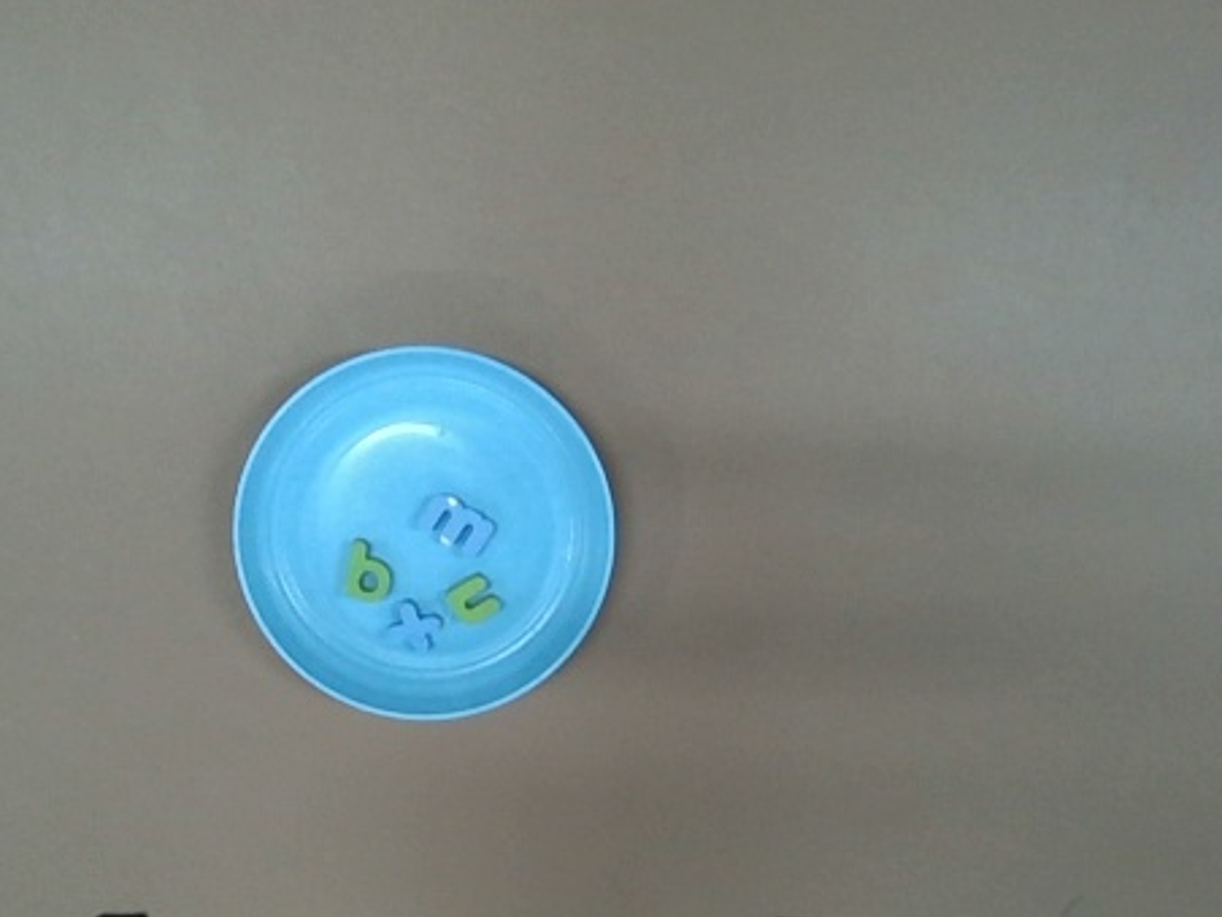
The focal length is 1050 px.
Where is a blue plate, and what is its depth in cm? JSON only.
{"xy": [425, 509], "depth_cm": 56.9}
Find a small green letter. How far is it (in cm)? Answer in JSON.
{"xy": [371, 577], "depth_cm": 57.5}
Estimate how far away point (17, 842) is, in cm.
60.7
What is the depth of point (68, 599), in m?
0.58
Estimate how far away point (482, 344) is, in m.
0.56
